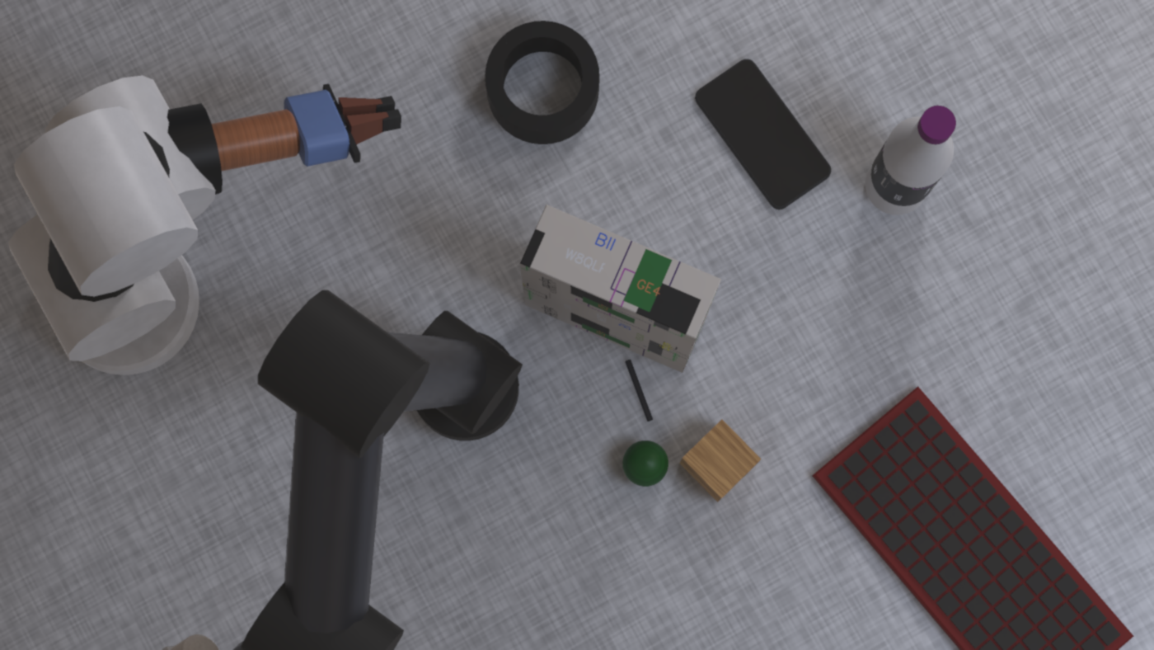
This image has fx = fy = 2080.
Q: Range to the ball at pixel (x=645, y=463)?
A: roughly 190cm
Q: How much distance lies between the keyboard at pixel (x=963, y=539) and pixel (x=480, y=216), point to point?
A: roughly 54cm
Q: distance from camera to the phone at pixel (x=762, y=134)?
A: roughly 199cm
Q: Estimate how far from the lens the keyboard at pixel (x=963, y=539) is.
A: roughly 192cm
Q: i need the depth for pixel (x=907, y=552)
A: roughly 191cm
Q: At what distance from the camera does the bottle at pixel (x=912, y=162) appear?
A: roughly 182cm
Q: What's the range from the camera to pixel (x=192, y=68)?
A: roughly 200cm
